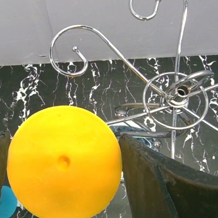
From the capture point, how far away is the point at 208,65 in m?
0.597

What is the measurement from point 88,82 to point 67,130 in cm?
43.3

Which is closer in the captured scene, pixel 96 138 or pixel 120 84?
pixel 96 138

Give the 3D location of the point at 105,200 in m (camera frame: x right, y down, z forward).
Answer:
(-0.003, 0.057, 0.136)

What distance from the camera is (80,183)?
0.440 feet

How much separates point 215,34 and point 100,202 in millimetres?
525

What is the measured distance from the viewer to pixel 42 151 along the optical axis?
0.134m

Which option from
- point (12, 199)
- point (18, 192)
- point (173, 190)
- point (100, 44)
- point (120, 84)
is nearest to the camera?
point (173, 190)

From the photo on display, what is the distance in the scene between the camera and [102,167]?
13.8cm

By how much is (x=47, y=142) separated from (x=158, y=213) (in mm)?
77

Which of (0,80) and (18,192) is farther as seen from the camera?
(0,80)

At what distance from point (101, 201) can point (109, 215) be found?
37.1cm

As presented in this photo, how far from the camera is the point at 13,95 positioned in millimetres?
536

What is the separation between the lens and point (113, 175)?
14.0 centimetres

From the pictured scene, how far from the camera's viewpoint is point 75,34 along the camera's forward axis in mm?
483

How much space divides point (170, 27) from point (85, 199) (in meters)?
0.458

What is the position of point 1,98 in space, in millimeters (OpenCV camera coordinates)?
(-284, -28, 531)

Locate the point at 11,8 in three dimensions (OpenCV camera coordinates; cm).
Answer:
(-18.7, -19.6, 39.2)

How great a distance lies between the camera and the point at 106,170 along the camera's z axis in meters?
0.139

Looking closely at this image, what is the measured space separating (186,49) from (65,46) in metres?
0.300

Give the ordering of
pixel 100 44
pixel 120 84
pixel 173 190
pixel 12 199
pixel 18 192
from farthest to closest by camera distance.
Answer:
pixel 120 84 → pixel 100 44 → pixel 12 199 → pixel 18 192 → pixel 173 190

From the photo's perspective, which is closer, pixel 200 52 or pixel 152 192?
pixel 152 192

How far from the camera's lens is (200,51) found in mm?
597
